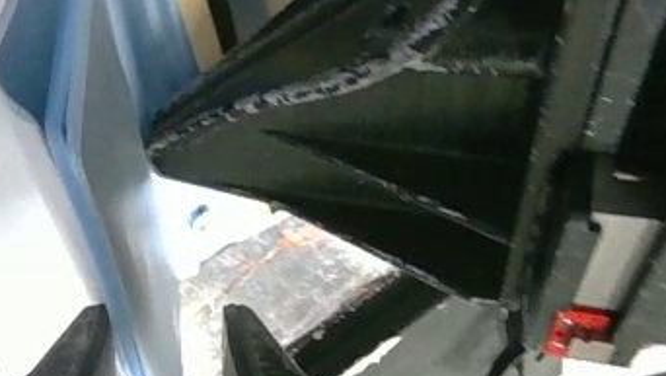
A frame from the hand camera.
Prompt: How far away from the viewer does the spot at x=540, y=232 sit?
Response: 14.1cm

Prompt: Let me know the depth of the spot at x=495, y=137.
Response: 14.8cm

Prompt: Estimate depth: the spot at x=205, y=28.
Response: 17.3cm

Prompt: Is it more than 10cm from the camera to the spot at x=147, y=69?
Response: yes

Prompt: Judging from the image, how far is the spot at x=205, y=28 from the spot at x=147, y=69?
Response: 1.5cm

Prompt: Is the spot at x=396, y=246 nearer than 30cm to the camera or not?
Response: yes

